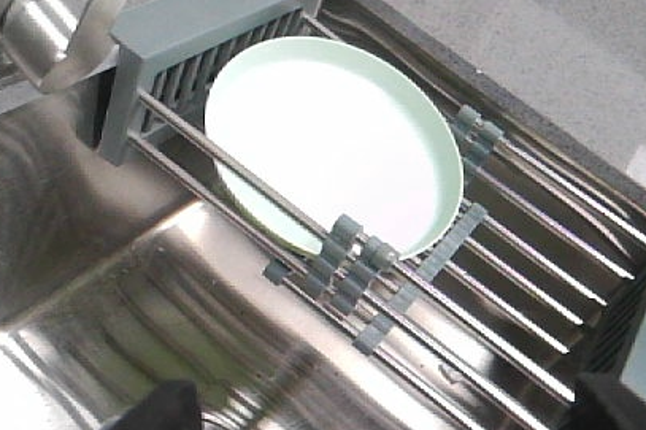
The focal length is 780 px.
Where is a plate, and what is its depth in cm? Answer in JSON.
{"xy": [310, 111], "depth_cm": 57.3}
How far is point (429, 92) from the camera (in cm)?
62.8
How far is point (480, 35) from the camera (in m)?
0.649
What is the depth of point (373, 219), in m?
0.535
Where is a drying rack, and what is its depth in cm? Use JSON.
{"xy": [522, 294], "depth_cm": 58.9}
